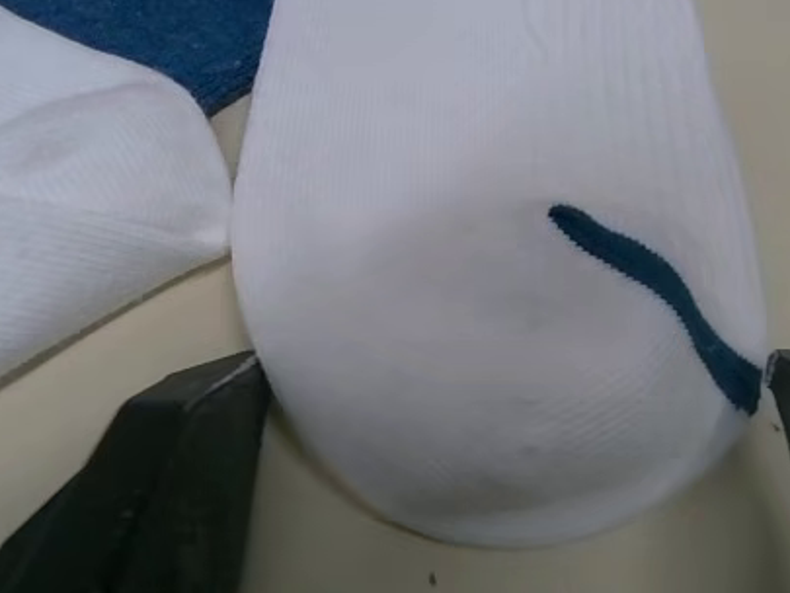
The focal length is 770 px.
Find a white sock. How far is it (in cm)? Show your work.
Location: (486, 106)
Edges: (238, 190), (742, 190)
Span in pixels = 742 − 238 = 504 px
Physical span ≈ 7.7 cm
Depth = focal length × physical span / span in pixels = 770 × 7.7 / 504 = 11.8 cm
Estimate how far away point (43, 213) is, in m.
0.099
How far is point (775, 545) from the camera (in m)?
0.101
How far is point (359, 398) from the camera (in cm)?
9.5
